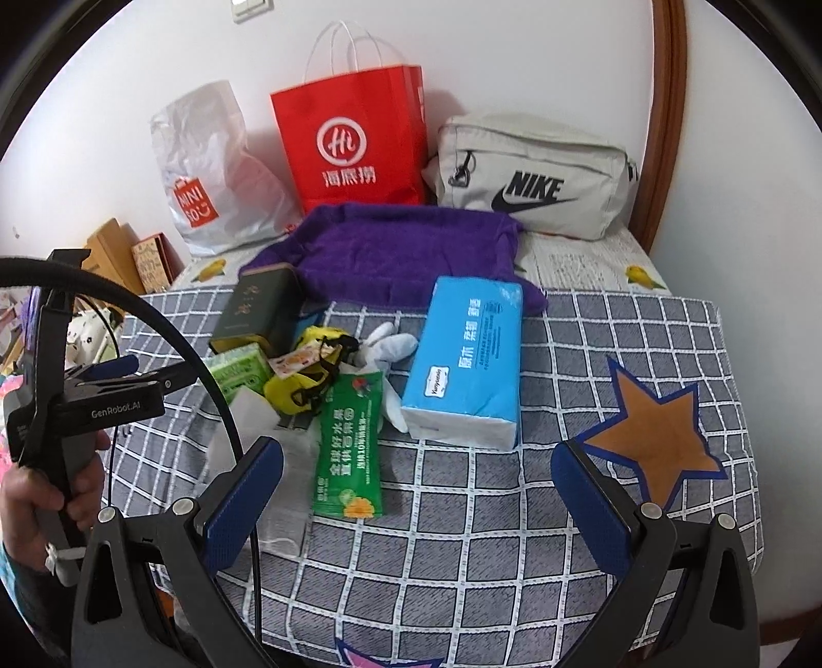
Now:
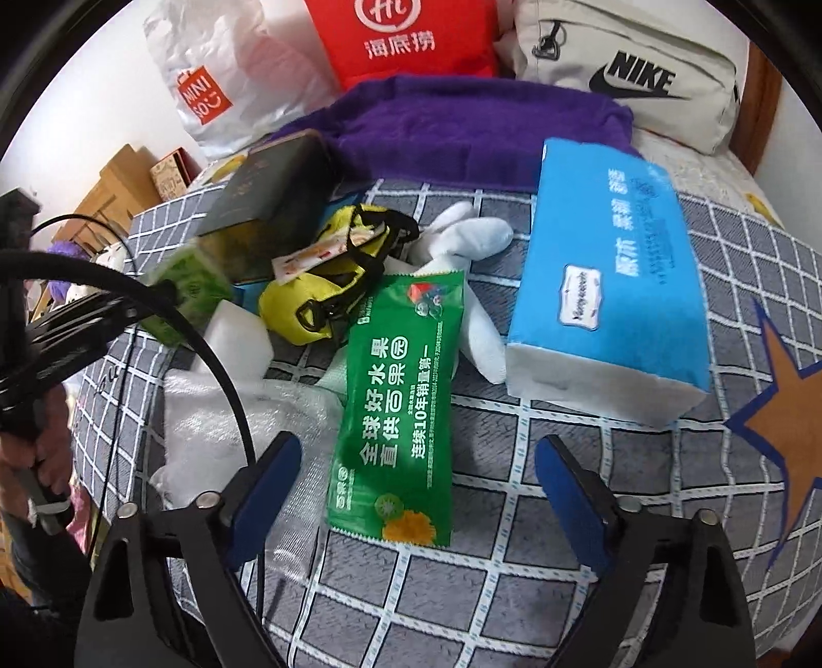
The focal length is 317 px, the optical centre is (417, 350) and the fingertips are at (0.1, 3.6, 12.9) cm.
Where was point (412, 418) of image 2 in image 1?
[357, 449]
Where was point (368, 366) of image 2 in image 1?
[332, 424]
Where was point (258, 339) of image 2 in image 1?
[265, 410]
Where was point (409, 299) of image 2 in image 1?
[353, 388]
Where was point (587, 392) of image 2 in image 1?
[451, 431]
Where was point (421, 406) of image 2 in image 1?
[361, 442]
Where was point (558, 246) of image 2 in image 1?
[429, 355]
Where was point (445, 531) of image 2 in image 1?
[379, 509]
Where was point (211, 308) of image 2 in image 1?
[235, 390]
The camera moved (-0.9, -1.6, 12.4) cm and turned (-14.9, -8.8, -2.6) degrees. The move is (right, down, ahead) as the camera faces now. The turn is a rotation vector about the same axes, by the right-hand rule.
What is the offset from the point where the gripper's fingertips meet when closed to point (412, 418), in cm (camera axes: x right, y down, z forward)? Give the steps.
Same point in image 1: (357, 449)
Lens distortion: too large to triangulate
Depth ≈ 12.9 cm
Right of the camera = (x − centre x) × depth / focal length = (412 − 417) × 12.9 / 317 = -0.2 cm
Down from the camera = (y − centre y) × depth / focal length = (418 − 350) × 12.9 / 317 = 2.8 cm
Offset = (right, down, depth) − fingertips = (-0.2, 2.8, 12.9) − (0.1, 3.6, 12.9) = (-0.3, -0.8, 0.0) cm
Between the fingers? yes
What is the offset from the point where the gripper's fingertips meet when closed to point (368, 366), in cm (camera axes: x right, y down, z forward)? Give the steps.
Same point in image 1: (332, 424)
Lens distortion: too large to triangulate
Depth ≈ 14.2 cm
Right of the camera = (x − centre x) × depth / focal length = (368 − 417) × 14.2 / 317 = -2.2 cm
Down from the camera = (y − centre y) × depth / focal length = (366 − 350) × 14.2 / 317 = 0.7 cm
Offset = (right, down, depth) − fingertips = (-2.2, 0.7, 14.2) − (0.1, 3.6, 12.9) = (-2.3, -2.9, 1.3) cm
Between the fingers? no
